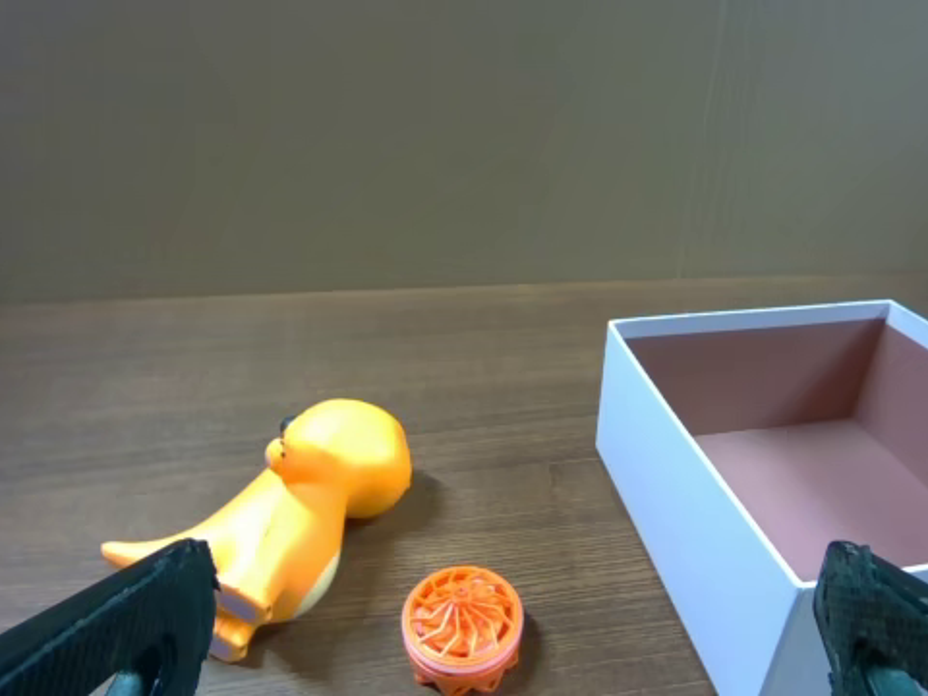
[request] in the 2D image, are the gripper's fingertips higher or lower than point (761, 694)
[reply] In the 2D image, the gripper's fingertips appear higher than point (761, 694).
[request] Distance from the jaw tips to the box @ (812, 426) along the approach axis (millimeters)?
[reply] 293 mm along the approach axis.
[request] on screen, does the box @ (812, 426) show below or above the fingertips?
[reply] In the photo, the box @ (812, 426) is above the fingertips.
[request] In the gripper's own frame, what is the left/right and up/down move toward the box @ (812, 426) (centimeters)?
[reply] Move 20.1 cm right and 16.4 cm down.
